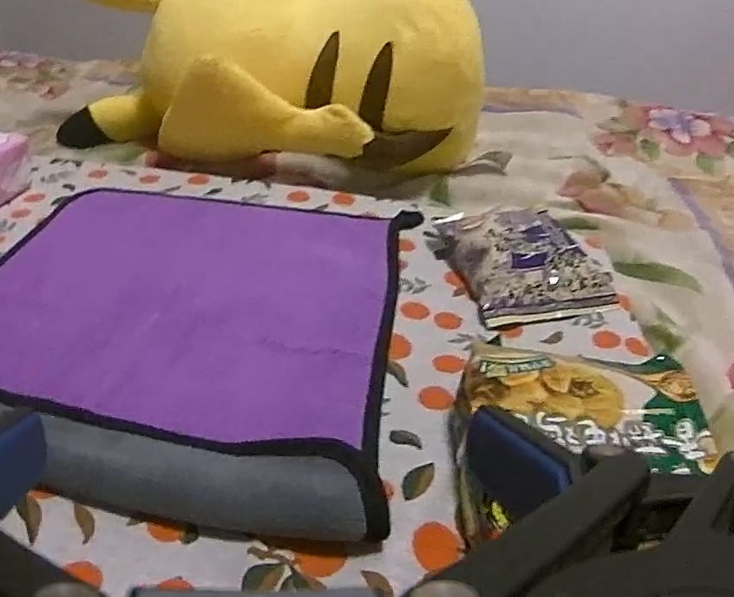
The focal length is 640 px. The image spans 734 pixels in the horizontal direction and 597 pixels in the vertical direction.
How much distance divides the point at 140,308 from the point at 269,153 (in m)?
0.321

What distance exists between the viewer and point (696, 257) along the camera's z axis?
58.6 cm

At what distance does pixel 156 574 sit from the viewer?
24.7cm

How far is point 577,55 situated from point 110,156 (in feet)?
4.434

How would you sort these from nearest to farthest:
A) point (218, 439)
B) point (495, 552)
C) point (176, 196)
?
point (495, 552) < point (218, 439) < point (176, 196)

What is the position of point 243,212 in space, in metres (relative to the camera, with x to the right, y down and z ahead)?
(-0.105, -0.074, 0.538)

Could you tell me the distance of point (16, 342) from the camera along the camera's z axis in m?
0.356

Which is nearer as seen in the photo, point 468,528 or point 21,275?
point 468,528

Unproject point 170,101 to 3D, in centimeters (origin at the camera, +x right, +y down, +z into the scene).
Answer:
(-20.9, -21.4, 64.9)

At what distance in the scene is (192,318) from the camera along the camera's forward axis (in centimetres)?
40.2

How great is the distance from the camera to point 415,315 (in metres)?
0.441

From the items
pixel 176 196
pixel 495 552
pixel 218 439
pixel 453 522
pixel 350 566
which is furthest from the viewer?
pixel 176 196

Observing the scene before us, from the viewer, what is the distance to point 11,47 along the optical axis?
68.09 inches

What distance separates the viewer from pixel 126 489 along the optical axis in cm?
27.0

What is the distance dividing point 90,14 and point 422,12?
58.53 inches

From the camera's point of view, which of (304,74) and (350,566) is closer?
(350,566)

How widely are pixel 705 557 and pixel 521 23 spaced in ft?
5.628

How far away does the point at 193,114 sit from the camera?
0.591m

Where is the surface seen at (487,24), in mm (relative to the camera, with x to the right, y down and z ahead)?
(338, -710, 1575)

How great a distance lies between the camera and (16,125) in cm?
75.8

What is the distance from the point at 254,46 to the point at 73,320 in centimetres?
36.6

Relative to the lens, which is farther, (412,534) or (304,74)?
(304,74)

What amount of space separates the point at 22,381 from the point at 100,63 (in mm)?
815
